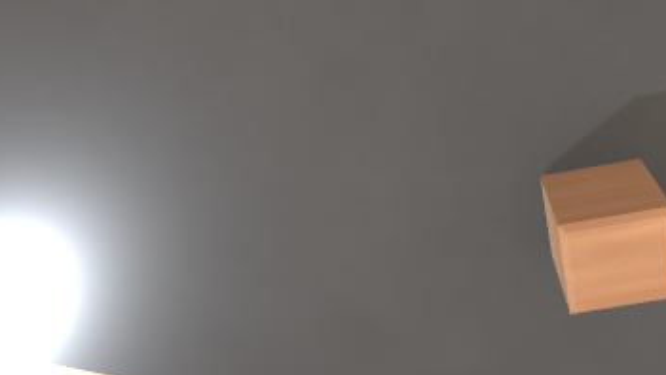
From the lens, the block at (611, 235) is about 0.146 m away.
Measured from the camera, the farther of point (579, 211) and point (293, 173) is point (293, 173).
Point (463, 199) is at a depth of 0.175 m.
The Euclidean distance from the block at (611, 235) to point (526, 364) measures 0.058 m.
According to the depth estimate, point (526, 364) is 0.192 m from the camera.
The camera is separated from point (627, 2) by 0.152 m.
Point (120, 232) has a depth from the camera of 0.187 m.
